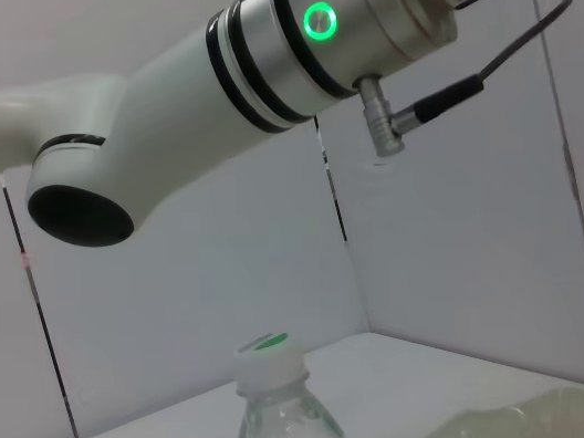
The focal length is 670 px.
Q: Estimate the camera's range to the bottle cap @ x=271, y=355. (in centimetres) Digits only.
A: 28
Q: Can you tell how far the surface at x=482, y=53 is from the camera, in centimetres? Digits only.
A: 62
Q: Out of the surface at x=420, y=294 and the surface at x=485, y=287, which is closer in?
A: surface at x=485, y=287
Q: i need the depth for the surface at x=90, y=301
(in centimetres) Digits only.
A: 80
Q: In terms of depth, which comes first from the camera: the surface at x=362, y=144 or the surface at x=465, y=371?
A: surface at x=465, y=371
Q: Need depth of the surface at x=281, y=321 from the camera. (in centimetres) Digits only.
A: 91
